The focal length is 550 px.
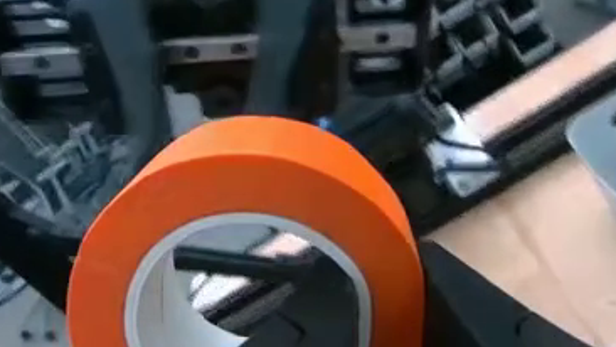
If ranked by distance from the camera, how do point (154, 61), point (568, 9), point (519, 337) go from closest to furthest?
point (519, 337) → point (154, 61) → point (568, 9)

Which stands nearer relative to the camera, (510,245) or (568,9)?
(510,245)

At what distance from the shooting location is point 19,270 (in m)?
0.552

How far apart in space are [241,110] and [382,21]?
0.074 meters

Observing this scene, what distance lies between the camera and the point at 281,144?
0.092m

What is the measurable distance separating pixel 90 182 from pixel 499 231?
4.033 m

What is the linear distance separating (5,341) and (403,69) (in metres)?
3.792

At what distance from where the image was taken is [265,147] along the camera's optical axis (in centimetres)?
8.8

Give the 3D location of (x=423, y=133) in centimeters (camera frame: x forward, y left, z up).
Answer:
(52.9, -11.3, 3.9)

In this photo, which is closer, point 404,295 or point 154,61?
point 404,295

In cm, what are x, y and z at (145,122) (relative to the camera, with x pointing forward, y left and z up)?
(18.1, 5.3, 1.7)

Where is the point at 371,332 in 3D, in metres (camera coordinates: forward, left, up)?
(0.090, -0.010, -0.026)

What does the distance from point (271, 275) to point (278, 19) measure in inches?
16.38

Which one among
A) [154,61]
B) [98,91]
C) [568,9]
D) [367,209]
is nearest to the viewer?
[367,209]

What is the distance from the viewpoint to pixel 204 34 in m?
0.227

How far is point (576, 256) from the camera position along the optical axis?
43.2 cm

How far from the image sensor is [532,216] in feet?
1.627

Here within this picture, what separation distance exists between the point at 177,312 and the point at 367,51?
157 mm

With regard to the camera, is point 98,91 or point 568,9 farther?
point 568,9

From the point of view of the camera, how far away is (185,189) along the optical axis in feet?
0.281

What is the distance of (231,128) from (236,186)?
17mm

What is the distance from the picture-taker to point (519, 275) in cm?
45.4

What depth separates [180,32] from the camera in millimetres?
227
